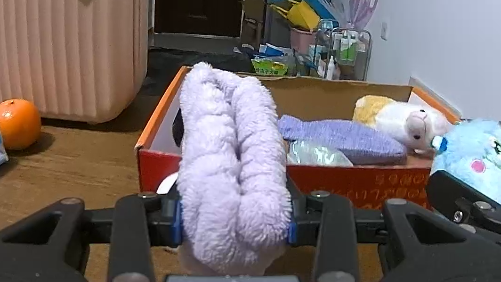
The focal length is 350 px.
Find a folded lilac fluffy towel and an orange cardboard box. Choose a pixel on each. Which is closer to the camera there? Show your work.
Folded lilac fluffy towel: at (232, 155), depth: about 11.9 cm
Orange cardboard box: at (359, 186), depth: about 25.0 cm
Compare the depths: 11.9 < 25.0
Answer: folded lilac fluffy towel
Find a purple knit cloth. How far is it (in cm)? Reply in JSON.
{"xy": [336, 139], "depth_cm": 32.1}
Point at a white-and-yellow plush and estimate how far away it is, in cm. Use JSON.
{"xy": [402, 122], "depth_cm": 33.0}
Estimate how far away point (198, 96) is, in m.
0.146
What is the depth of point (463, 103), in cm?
99.9
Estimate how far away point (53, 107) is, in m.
0.397
